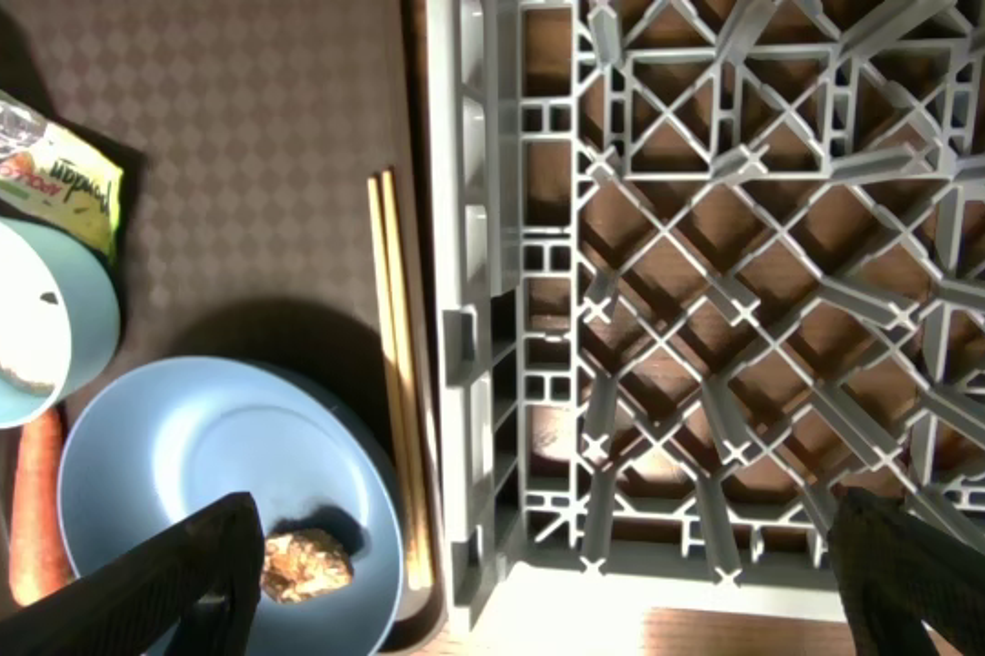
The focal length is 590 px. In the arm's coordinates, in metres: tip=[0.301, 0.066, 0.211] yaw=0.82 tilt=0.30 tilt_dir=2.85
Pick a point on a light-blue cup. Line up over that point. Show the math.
Light-blue cup: at (39, 246)
Where the gripper would land: (611, 327)
Offset right in the image ≈ -0.298 m
Offset up in the image ≈ 0.041 m
Image right, in the arm's axes = (cos(yaw), sin(yaw)) = (cos(0.82), sin(0.82)) = (0.682, 0.731)
Image up, in the arm's axes = (-sin(yaw), cos(yaw)) = (-0.731, 0.682)
Move = offset right × image right + offset up × image up = -0.298 × (0.682, 0.731) + 0.041 × (-0.731, 0.682) = (-0.233, -0.190) m
Goal = tip + move = (0.301, 0.066) + (-0.233, -0.190) = (0.068, -0.124) m
Distance to move = √((-0.233)² + (-0.190)²) = 0.301 m
Lined up already (within 0.02 m)? 0.301 ≥ 0.02, so no
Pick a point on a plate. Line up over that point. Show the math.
Plate: at (201, 429)
Where the gripper would land: (611, 327)
Offset right in the image ≈ -0.244 m
Offset up in the image ≈ -0.069 m
Image right, in the arm's axes = (cos(yaw), sin(yaw)) = (cos(0.82), sin(0.82)) = (0.682, 0.731)
Image up, in the arm's axes = (-sin(yaw), cos(yaw)) = (-0.731, 0.682)
Move = offset right × image right + offset up × image up = -0.244 × (0.682, 0.731) + (-0.069) × (-0.731, 0.682) = (-0.116, -0.225) m
Goal = tip + move = (0.301, 0.066) + (-0.116, -0.225) = (0.185, -0.159) m
Distance to move = √((-0.116)² + (-0.225)²) = 0.253 m
Lined up already (within 0.02 m)? 0.253 ≥ 0.02, so no
